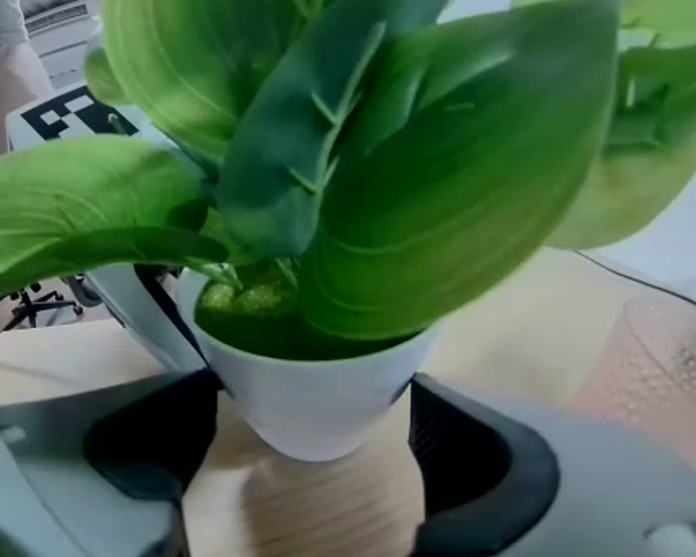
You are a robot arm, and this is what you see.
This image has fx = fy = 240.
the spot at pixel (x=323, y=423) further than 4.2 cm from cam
yep
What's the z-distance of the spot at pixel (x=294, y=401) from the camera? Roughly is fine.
About 7 cm.
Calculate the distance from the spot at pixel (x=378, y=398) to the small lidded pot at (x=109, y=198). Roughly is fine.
I can't see the small lidded pot here.
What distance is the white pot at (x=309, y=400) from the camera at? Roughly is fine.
Around 6 cm.
